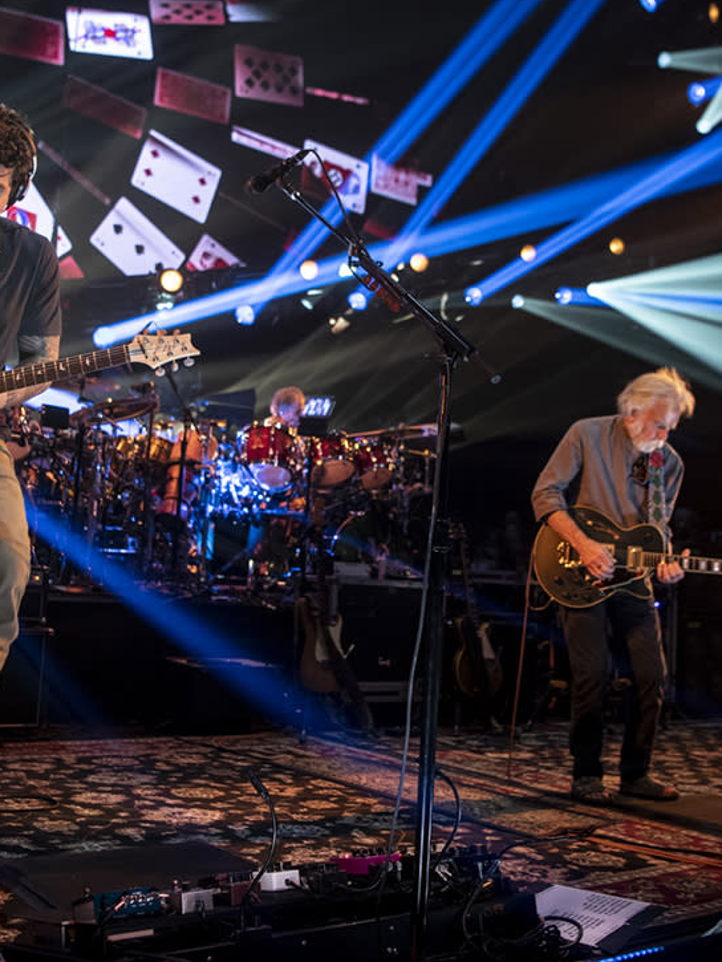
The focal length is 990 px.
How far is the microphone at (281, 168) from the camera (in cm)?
261.6
